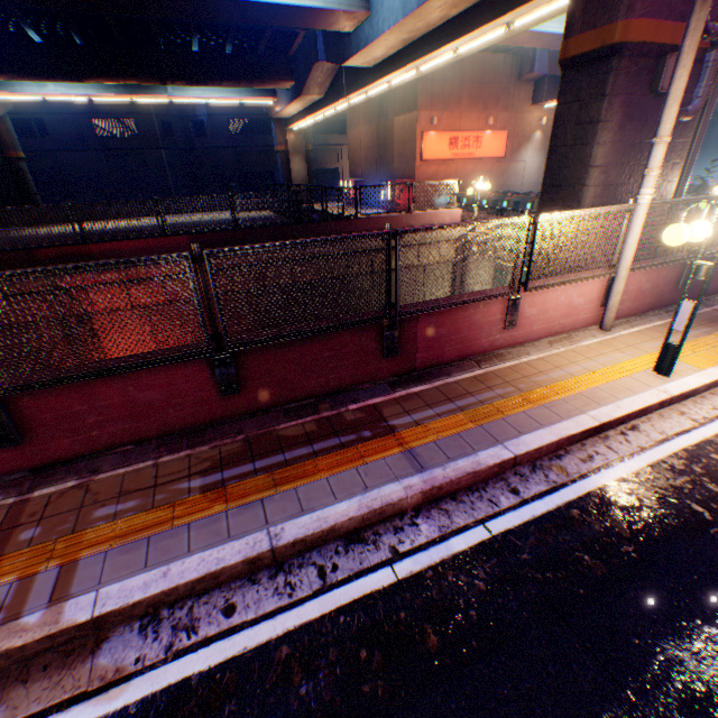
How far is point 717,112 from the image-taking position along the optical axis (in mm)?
39250

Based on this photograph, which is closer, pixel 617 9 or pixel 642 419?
pixel 642 419

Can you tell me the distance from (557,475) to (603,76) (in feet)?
25.4

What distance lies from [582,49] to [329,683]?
10.5 m

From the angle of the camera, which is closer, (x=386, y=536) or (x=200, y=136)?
(x=386, y=536)

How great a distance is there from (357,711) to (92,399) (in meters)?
3.94

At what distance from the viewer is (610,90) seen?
6.89 meters

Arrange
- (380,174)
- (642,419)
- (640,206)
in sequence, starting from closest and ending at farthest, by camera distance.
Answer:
1. (642,419)
2. (640,206)
3. (380,174)

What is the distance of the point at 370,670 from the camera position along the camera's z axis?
8.38ft

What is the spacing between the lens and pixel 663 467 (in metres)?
4.11

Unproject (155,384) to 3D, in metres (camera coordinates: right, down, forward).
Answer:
(-2.43, 0.30, 4.29)

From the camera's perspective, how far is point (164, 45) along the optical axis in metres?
19.1

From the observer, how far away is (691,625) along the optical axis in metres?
2.72

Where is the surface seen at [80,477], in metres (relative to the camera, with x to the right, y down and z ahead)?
(-3.14, 1.33, 4.04)

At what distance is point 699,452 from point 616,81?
692 centimetres

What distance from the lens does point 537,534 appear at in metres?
3.43

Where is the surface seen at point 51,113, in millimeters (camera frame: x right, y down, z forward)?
(-28469, -22661, 33188)

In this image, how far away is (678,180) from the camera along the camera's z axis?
8.16 meters

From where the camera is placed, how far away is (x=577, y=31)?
705 cm

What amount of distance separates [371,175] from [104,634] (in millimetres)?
31687

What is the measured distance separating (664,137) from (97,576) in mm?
8847

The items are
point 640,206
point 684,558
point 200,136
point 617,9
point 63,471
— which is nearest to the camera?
point 684,558

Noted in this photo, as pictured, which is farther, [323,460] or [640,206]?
[640,206]
